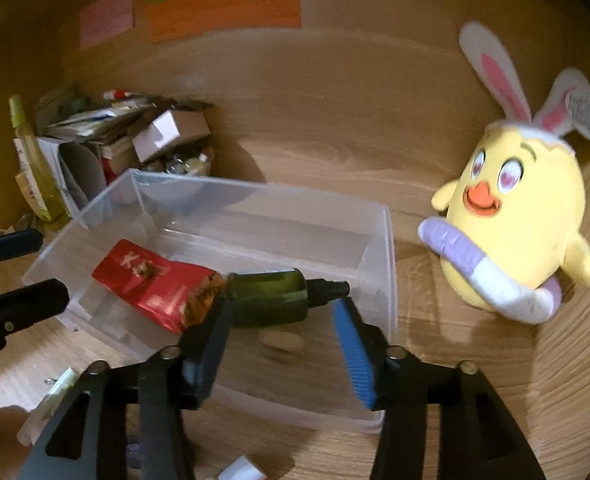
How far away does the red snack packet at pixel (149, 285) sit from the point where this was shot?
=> 18.5 centimetres.
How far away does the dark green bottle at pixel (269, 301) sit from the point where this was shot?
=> 16.8 centimetres.
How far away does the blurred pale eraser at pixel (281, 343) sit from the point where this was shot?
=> 18.5 centimetres.
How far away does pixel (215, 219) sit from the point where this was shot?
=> 24.3 centimetres.
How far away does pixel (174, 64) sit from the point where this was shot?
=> 25.0 centimetres.
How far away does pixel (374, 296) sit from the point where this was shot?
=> 16.6 centimetres.
